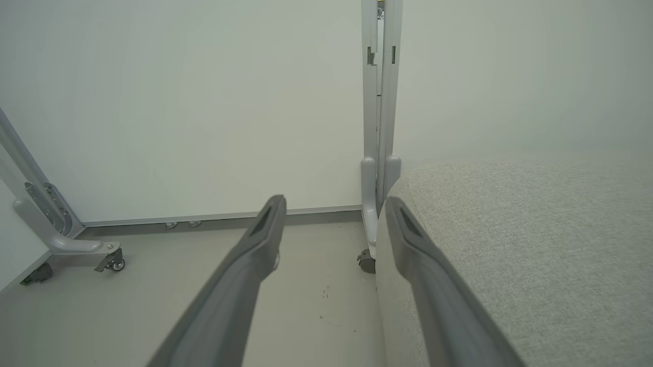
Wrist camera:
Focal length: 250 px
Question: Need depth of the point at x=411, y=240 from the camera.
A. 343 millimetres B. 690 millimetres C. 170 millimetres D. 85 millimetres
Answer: D. 85 millimetres

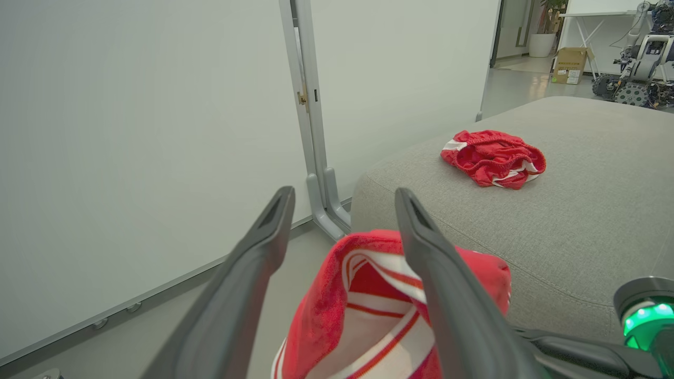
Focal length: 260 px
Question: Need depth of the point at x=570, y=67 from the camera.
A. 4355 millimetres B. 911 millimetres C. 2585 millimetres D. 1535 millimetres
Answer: C. 2585 millimetres

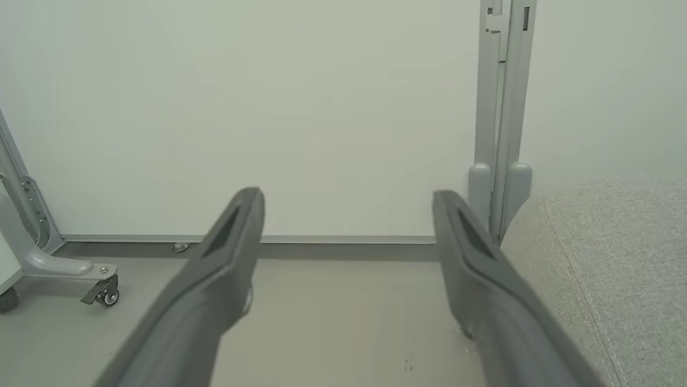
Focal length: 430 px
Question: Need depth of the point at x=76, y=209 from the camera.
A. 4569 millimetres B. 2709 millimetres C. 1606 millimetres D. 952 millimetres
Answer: D. 952 millimetres

